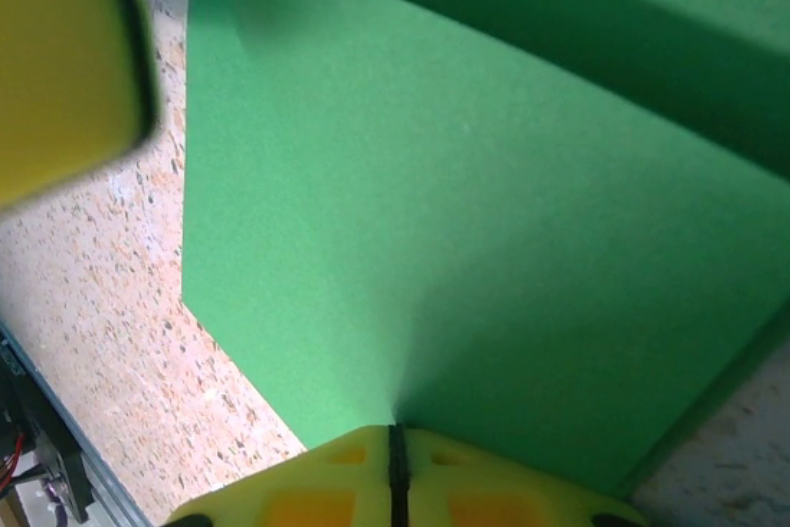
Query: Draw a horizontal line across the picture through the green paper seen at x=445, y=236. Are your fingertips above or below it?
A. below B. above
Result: A
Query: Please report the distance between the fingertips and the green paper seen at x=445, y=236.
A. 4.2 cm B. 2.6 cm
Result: A
